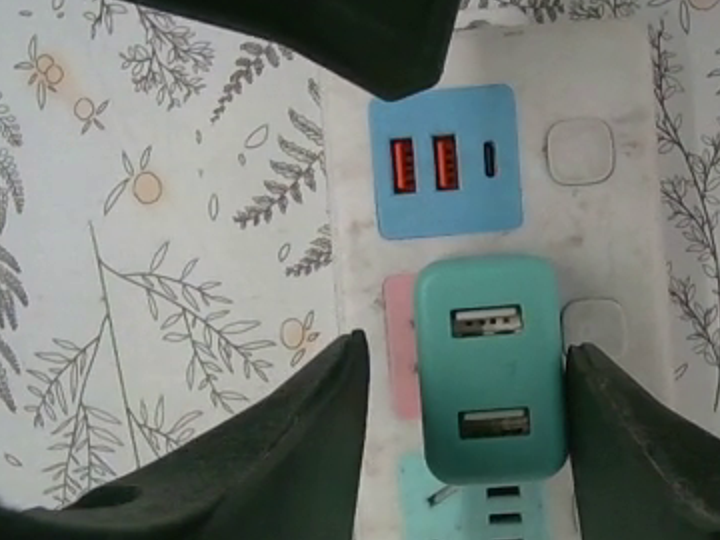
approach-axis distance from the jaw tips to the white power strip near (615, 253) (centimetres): 3.7
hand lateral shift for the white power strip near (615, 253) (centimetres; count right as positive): +3.4
